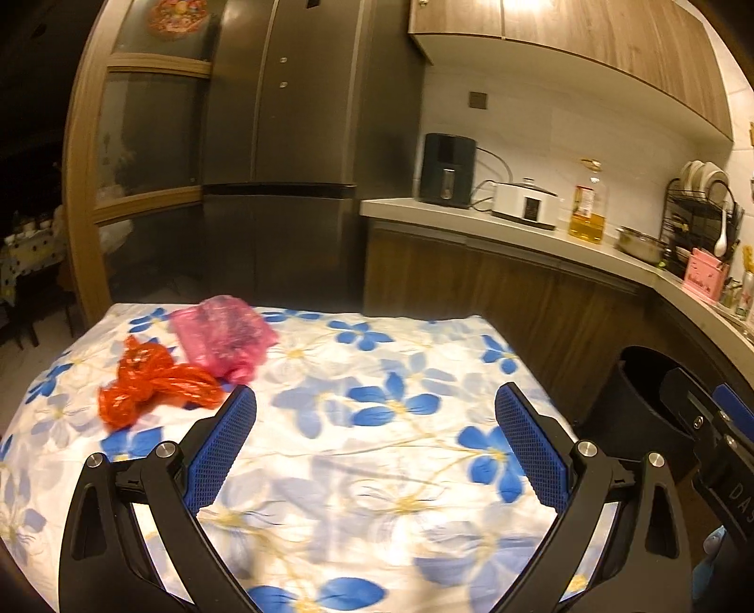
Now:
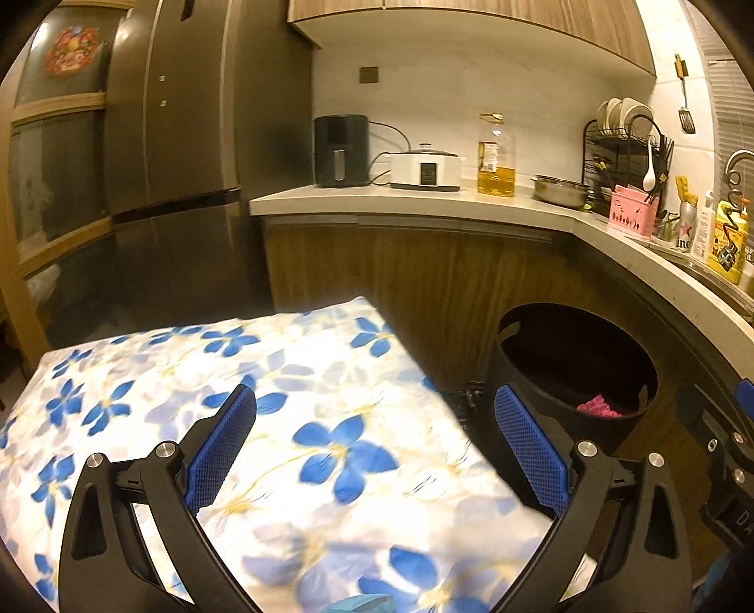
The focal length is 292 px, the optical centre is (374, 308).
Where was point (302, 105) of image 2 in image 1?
[411, 117]
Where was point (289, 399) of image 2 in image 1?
[443, 402]
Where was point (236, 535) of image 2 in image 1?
[407, 537]
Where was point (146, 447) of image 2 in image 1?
[278, 435]
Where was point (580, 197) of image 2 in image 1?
[659, 254]
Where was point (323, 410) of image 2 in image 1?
[475, 416]
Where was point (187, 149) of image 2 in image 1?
[306, 135]
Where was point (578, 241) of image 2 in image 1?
[657, 296]
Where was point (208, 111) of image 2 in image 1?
[335, 102]
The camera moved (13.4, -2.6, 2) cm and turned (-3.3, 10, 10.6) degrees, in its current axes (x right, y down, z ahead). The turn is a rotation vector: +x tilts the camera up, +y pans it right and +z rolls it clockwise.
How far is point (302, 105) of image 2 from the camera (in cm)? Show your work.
In image 1: (411, 117)
Lens distortion: too large to triangulate
Depth by eye ≈ 101.5 cm
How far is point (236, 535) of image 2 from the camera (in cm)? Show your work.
In image 1: (407, 537)
Lens distortion: too large to triangulate
Depth by eye ≈ 15.8 cm
